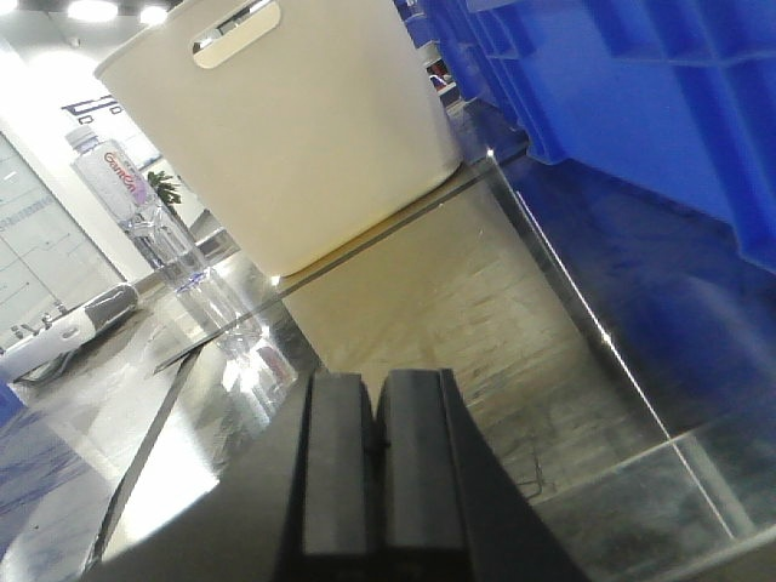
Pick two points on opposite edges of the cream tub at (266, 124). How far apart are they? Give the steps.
Real size: about 22.5 cm
Edge pixels: (184, 181), (406, 28)
Size in pixels = sqrt((406 - 184)^2 + (181 - 28)^2) = 270 px
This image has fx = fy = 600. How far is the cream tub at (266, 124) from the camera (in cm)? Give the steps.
Depth = focal length * real size / size in pixels = 600 * 22.5 / 270 = 50.0 cm
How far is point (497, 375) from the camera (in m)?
0.26
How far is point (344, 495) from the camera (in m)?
0.08
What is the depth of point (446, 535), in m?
0.07
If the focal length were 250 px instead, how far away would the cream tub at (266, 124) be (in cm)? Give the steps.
Depth = focal length * real size / size in pixels = 250 * 22.5 / 270 = 20.8 cm
